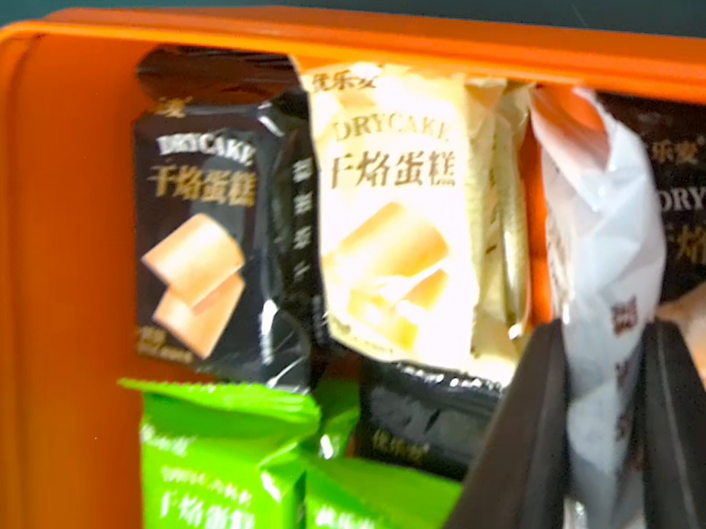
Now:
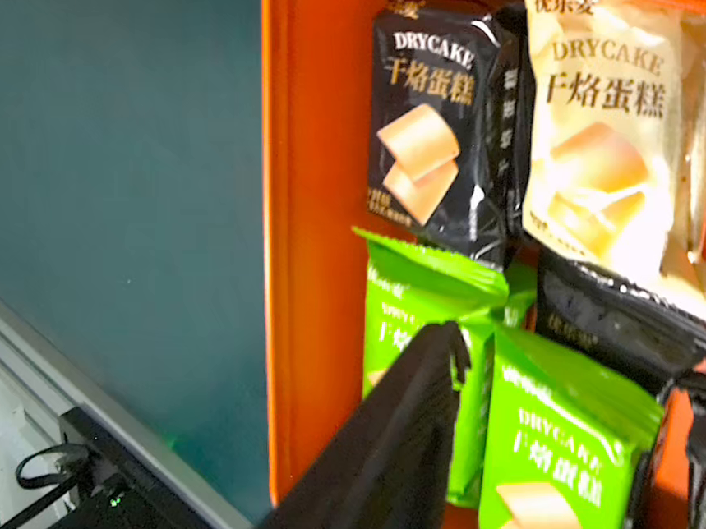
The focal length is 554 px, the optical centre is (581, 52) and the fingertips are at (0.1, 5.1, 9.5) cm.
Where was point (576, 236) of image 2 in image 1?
[382, 332]
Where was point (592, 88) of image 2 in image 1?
[382, 165]
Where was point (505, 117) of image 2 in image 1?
[298, 213]
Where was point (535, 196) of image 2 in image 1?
[332, 297]
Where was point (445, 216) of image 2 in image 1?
[233, 341]
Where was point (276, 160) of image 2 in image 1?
out of view
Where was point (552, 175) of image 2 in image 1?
[345, 269]
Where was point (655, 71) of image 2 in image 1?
[444, 137]
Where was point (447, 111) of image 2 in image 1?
[226, 217]
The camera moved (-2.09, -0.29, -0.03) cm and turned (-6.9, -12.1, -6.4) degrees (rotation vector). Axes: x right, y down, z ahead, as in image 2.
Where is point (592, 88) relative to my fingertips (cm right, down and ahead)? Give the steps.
In image 1: (382, 165)
Lens distortion: small
Corrected for the turn = (382, 165) rotated by (6.9, 12.1, 6.4) degrees = (501, 78)
Parallax in x = 501 − 592 = -91 px
Pixels from centre = 501 − 581 = -80 px
Depth = (focal length × move right − pixels from centre × move ahead) ÷ parallax = (554 × (-2.09) − (-80) × (-0.03)) ÷ (-91) = (-1157.86 − 2.4) ÷ (-91) = -1160.26 ÷ (-91) = 12.8 cm
Right of the camera = (x − centre x) × depth ÷ focal length = (592 − 581) × 12.8 ÷ 554 = 0.3 cm
Down from the camera = (y − centre y) × depth ÷ focal length = (88 − 52) × 12.8 ÷ 554 = 0.8 cm
Offset = (right, down, depth) − fingertips = (0.3, 0.8, 12.8) − (0.1, 5.1, 9.5) = (0.2, -4.3, 3.3) cm
Between the fingers? no
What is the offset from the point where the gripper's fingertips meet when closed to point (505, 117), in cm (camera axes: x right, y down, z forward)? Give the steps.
In image 1: (298, 213)
Lens distortion: small
Corrected for the turn = (298, 213) rotated by (6.9, 12.1, 6.4) degrees = (427, 110)
Parallax in x = 427 − 505 = -78 px
Pixels from centre = 427 − 581 = -154 px
Depth = (focal length × move right − pixels from centre × move ahead) ÷ parallax = (554 × (-2.09) − (-154) × (-0.03)) ÷ (-78) = (-1157.86 − 4.62) ÷ (-78) = -1162.48 ÷ (-78) = 14.9 cm
Right of the camera ≈ -2.1 cm
Down from the camera ≈ 1.6 cm
Offset = (right, down, depth) − fingertips = (-2.1, 1.6, 14.9) − (0.1, 5.1, 9.5) = (-2.2, -3.5, 5.4) cm
Between the fingers? no
